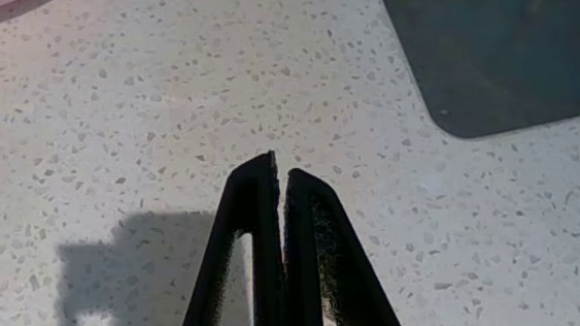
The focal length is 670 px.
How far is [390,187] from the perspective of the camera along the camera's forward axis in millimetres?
299

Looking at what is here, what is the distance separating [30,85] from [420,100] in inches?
7.02

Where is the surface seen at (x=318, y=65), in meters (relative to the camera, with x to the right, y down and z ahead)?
(0.012, -0.044, 0.323)

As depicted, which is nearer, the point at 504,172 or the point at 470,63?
the point at 504,172

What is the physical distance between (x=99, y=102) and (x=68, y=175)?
0.125 ft

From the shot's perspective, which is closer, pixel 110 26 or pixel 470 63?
pixel 110 26

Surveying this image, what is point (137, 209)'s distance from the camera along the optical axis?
279mm

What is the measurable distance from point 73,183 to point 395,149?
0.464 ft

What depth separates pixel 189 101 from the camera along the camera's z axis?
0.304 meters

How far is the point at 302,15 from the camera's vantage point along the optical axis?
33.5 cm

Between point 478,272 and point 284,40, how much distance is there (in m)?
0.137

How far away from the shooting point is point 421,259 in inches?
11.27

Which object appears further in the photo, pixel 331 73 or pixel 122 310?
pixel 331 73

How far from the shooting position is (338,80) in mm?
320

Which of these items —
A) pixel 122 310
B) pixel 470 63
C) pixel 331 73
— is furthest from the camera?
pixel 470 63

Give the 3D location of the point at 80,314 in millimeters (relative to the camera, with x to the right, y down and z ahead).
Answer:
(-83, 60, 256)

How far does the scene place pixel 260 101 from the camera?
309 millimetres

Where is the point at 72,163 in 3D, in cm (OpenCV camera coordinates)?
(-9.4, 0.0, 28.3)

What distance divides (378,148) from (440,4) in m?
0.372

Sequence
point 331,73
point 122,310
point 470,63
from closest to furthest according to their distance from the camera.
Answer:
point 122,310 < point 331,73 < point 470,63

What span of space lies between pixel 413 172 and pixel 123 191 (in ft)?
0.414

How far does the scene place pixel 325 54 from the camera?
1.071 ft

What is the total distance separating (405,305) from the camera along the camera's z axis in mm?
276
